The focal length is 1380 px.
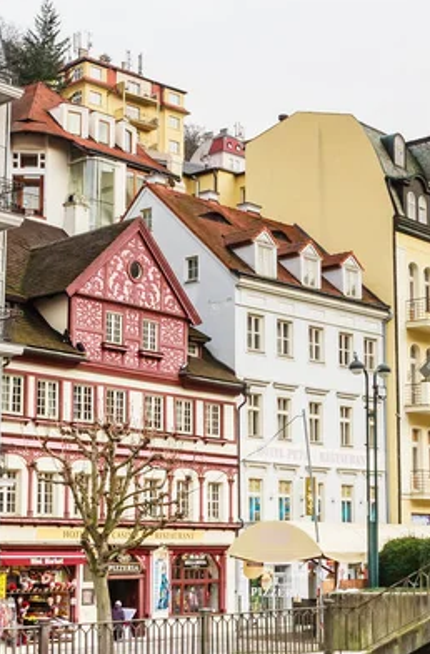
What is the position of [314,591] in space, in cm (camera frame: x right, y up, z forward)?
(324, -863, 4522)

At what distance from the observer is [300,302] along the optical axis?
4903cm

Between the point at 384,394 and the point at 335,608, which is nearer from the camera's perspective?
the point at 335,608

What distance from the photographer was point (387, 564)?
45.4 m

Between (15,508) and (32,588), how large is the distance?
2191mm

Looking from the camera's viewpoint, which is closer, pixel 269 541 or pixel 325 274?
pixel 269 541

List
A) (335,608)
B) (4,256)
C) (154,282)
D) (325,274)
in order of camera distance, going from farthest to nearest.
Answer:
(325,274)
(154,282)
(4,256)
(335,608)

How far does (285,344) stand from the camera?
4826cm

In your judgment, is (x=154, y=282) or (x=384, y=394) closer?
(x=154, y=282)

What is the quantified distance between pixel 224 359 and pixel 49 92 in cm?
2641

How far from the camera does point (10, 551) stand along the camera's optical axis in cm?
3636

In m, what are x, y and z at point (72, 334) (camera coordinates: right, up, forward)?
(-4.08, -0.21, 39.40)

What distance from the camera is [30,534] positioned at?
3705 centimetres

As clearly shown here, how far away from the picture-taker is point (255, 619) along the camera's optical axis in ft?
84.2

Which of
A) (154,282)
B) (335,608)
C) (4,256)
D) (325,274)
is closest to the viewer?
(335,608)

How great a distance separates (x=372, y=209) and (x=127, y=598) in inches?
823

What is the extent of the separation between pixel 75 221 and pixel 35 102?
11619 mm

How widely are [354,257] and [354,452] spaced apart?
7.45 metres

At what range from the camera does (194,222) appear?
48.6 metres

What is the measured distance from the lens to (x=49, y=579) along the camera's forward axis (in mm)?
37608

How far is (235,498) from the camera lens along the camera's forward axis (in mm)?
44630

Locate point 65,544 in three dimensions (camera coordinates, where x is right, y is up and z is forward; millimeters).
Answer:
(-4119, -6005, 38042)

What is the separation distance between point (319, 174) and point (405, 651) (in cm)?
3182
